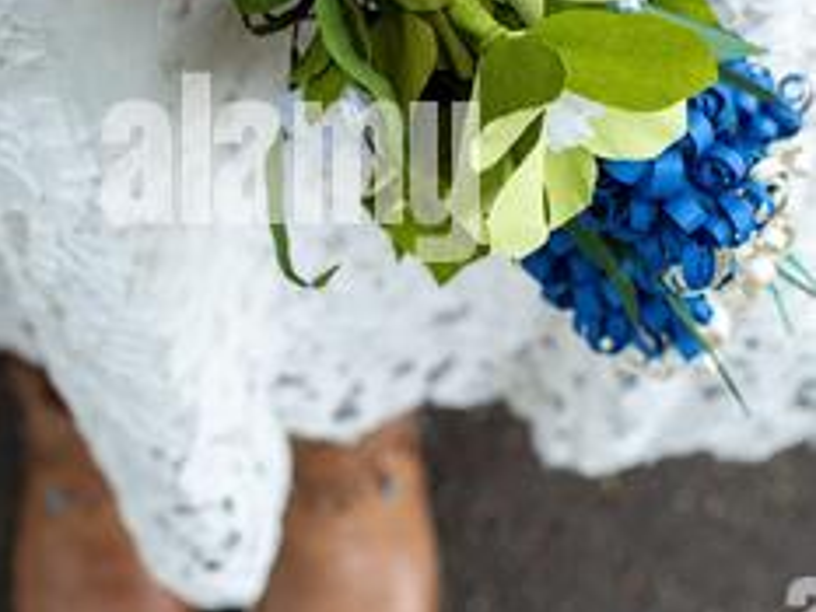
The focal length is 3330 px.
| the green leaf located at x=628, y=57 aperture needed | 2.7 centimeters |
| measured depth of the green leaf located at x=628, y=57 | 96.9 centimeters |
